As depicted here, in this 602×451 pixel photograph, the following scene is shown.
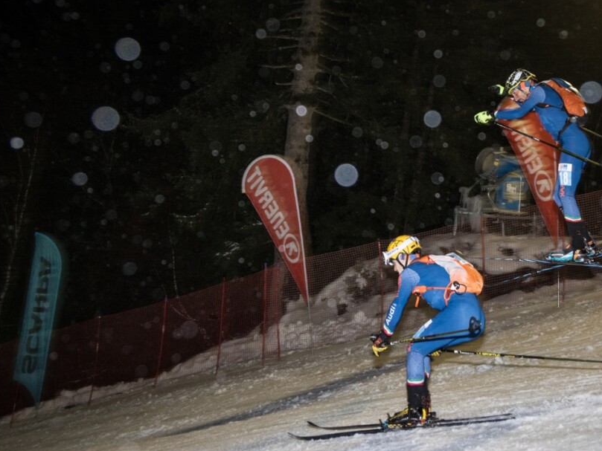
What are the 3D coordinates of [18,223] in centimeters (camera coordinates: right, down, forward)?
(-1266, -10, 3167)

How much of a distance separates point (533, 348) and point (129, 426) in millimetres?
6769

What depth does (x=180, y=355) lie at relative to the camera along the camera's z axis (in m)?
16.8

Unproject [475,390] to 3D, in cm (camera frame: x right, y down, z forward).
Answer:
(212, 201, 835)

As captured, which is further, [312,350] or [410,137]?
[410,137]

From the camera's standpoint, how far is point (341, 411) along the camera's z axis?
29.4ft

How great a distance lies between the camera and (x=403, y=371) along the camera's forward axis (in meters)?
10.6

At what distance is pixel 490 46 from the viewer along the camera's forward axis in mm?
23311

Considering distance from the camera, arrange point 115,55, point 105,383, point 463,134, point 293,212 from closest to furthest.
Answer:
point 293,212 < point 105,383 < point 463,134 < point 115,55

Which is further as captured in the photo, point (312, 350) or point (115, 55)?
point (115, 55)

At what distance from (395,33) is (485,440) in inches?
609

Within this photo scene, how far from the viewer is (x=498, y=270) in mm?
15670

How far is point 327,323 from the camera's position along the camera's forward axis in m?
15.2

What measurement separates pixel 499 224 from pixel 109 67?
26694mm

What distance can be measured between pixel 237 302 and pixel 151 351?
2964 millimetres

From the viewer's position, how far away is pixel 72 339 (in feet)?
56.5

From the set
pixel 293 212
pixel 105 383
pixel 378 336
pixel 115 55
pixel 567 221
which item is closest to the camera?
pixel 378 336

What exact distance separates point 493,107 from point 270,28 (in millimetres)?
9444

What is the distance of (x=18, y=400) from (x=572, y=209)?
14717 millimetres

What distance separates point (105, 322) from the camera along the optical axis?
1687 centimetres

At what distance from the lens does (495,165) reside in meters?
19.8

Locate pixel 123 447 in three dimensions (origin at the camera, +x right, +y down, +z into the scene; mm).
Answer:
(-2535, 3174, 9991)

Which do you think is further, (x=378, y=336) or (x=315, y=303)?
(x=315, y=303)
